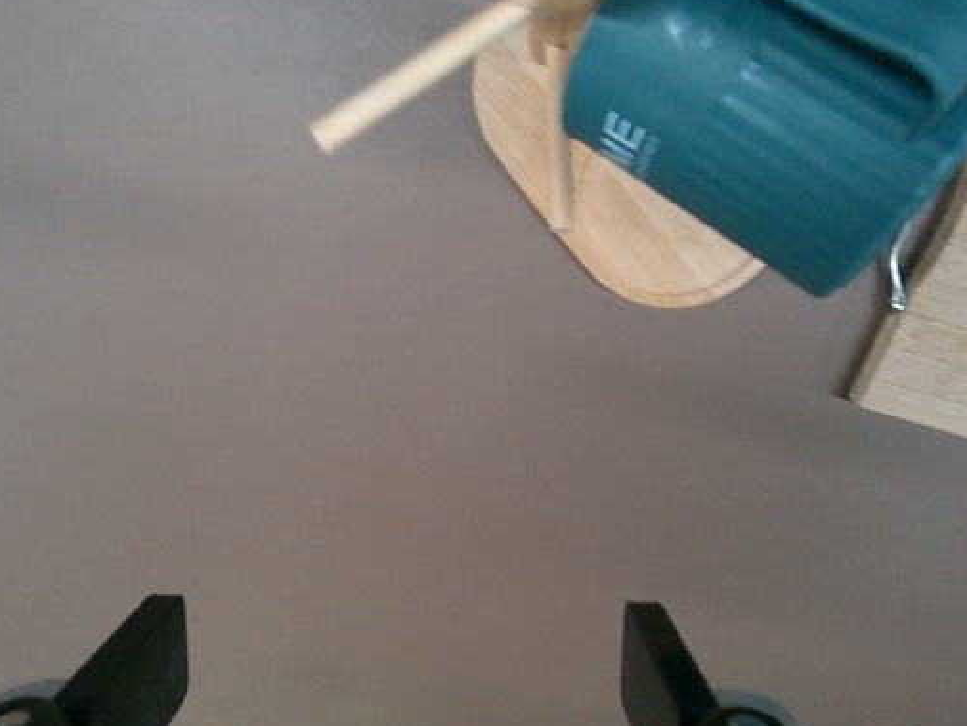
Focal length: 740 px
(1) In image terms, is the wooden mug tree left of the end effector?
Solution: no
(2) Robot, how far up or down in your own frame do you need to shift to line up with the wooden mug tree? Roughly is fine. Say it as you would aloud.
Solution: up eleven centimetres
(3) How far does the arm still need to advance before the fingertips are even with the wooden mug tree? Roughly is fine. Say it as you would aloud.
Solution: thirty-one centimetres
